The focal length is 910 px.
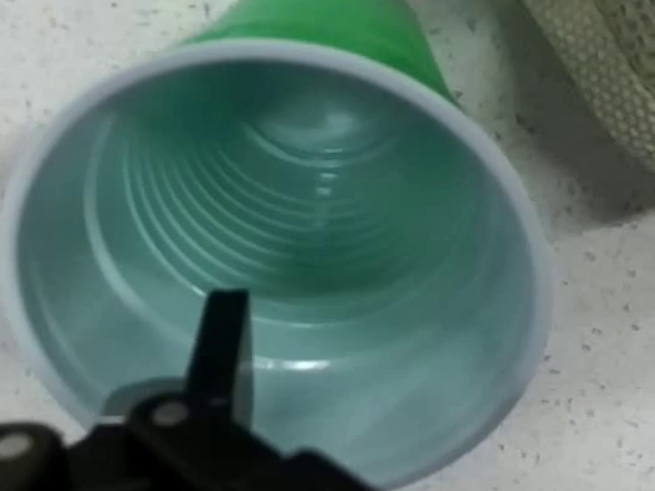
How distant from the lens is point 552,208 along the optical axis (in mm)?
270

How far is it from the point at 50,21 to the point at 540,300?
0.552 feet

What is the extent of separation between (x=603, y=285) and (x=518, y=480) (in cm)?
8.7

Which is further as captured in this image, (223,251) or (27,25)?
(27,25)

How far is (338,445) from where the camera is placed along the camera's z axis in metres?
0.190

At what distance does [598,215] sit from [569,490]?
11.2 centimetres

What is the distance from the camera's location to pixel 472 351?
0.598 ft

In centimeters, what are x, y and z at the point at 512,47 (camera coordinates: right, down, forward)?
(5.0, -5.4, 24.6)

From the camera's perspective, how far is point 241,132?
0.226 m

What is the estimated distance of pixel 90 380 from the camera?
17.2 centimetres

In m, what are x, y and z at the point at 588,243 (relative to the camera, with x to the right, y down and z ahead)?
(0.079, -0.001, 0.276)

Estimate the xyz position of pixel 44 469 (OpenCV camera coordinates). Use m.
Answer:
(-0.033, 0.026, 0.106)

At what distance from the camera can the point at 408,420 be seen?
187 millimetres

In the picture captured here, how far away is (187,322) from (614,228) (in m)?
0.140

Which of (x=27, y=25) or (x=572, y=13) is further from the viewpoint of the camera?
(x=27, y=25)

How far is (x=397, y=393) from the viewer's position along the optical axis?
193 millimetres

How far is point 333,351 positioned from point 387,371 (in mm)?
14

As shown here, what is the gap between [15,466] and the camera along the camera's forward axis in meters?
0.105

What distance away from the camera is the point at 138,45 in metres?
0.257

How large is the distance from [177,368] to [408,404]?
1.92 inches

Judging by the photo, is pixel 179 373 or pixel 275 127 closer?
pixel 179 373
